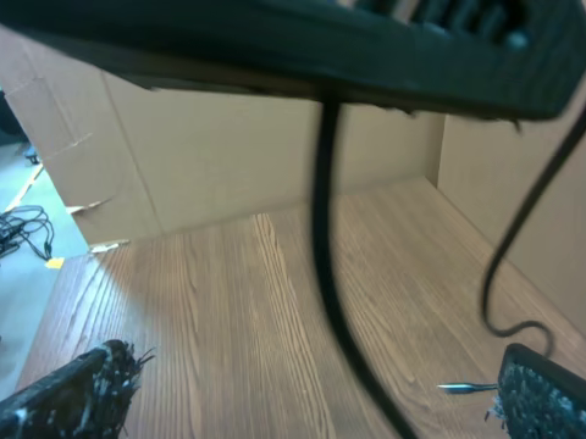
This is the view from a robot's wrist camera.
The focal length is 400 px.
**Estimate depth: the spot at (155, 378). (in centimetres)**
It's about 58.6 centimetres away.

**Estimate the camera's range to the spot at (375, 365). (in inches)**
About 21.7 inches.

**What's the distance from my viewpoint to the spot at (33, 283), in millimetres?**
2288 millimetres.

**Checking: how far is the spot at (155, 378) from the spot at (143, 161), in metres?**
Roughly 0.397 metres.

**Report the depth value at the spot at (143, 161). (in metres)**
I'd estimate 0.773 metres.

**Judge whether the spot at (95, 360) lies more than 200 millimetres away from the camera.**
no

